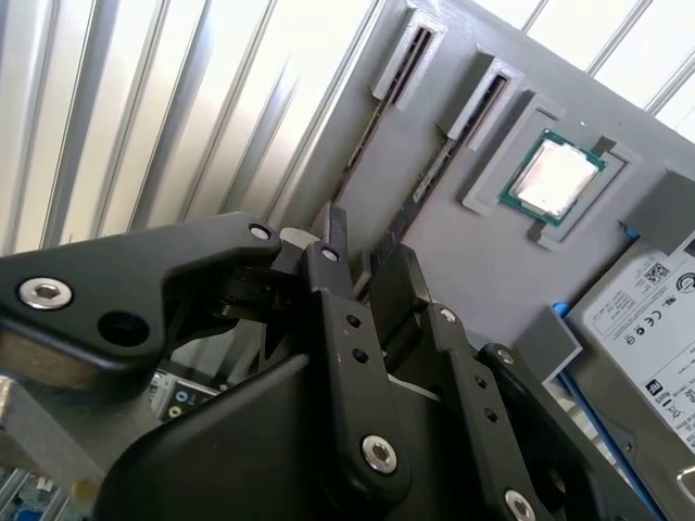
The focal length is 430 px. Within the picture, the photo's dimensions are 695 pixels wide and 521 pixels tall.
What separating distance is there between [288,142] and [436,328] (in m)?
0.130

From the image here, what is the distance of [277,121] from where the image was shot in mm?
205

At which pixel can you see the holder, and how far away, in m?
(483, 190), 0.206 m

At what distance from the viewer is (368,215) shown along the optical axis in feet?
0.727

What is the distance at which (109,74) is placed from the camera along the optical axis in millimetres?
195

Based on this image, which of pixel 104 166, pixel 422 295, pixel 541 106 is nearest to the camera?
pixel 422 295

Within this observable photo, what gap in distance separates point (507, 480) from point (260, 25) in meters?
0.191

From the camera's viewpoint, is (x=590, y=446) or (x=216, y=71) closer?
(x=590, y=446)

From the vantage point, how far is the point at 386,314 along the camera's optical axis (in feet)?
0.458

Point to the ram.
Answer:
[418,195]

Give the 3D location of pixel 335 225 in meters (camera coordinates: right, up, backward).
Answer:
(-0.004, 0.011, -0.139)

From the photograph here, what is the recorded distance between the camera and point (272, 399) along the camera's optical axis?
0.234ft

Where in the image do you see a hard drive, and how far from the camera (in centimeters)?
[640,327], 20.5 centimeters

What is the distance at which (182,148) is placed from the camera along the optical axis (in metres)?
0.211

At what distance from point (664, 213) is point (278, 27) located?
200mm

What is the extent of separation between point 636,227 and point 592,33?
0.317 ft

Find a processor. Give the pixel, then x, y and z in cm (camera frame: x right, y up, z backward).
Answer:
[556, 178], at (9.9, 3.8, -20.2)

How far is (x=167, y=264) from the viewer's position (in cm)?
8.0

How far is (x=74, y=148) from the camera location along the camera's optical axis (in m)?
0.211

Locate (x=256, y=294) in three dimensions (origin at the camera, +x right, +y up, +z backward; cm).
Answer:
(-2.3, -0.9, -11.2)

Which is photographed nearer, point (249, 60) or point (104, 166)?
point (249, 60)
